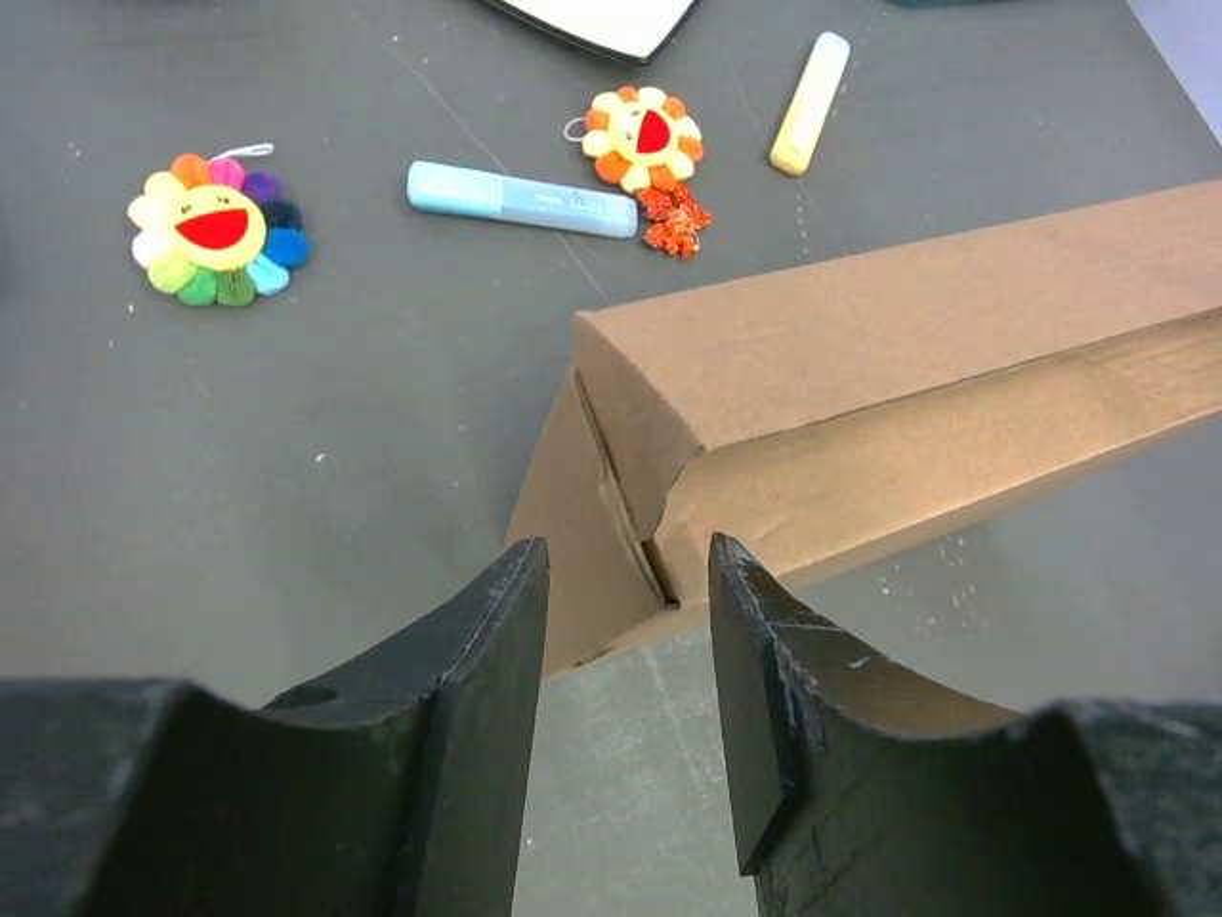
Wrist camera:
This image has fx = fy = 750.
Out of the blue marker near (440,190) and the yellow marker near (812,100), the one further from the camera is the yellow marker.
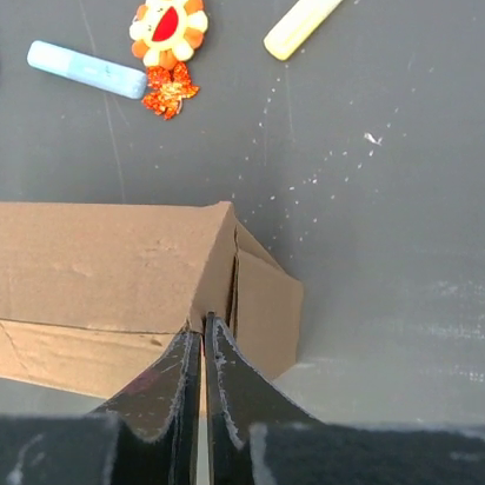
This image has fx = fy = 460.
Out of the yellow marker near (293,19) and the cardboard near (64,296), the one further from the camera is the yellow marker.
